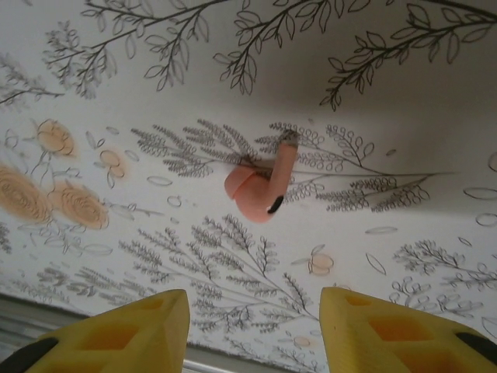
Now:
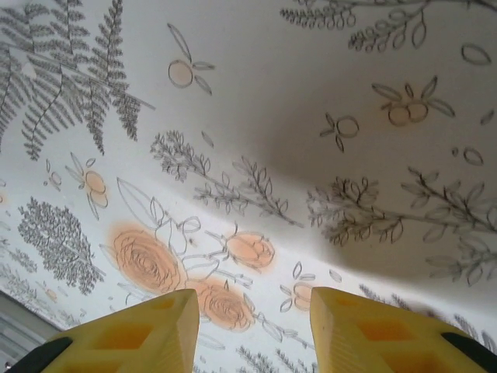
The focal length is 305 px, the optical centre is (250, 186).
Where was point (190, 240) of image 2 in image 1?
[21, 154]
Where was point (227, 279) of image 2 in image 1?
[64, 178]
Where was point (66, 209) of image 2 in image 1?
out of view
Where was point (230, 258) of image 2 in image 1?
[51, 156]
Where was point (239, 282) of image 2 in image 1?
[72, 176]
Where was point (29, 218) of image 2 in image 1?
out of view
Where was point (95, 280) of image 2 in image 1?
[5, 235]
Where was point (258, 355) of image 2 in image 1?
[133, 244]
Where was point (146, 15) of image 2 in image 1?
out of view
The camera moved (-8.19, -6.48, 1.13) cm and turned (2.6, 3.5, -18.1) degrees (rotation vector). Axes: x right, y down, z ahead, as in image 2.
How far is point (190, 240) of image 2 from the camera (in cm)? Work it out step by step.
In image 1: (21, 154)
Lens distortion: small
Without the rotation = (21, 154) rotated by (-2.6, -3.5, 18.1) degrees = (13, 91)
Disparity in x = 13 - 190 = -177 px
Pixels from centre = 13 - 250 = -237 px
Depth = (focal length * move right - pixels from centre * move ahead) / disparity = (305 * (-8.19) - (-237) * 1.13) / (-177) = (-2497.95 - (-267.81)) / (-177) = -2230.14 / (-177) = 12.6 cm
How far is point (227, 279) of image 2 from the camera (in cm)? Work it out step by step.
In image 1: (64, 178)
Lens distortion: small
Without the rotation = (64, 178) rotated by (-2.6, -3.5, 18.1) degrees = (49, 129)
Disparity in x = 49 - 227 = -178 px
Pixels from centre = 49 - 250 = -201 px
Depth = (focal length * move right - pixels from centre * move ahead) / disparity = (305 * (-8.19) - (-201) * 1.13) / (-178) = (-2497.95 - (-227.13)) / (-178) = -2270.82 / (-178) = 12.8 cm
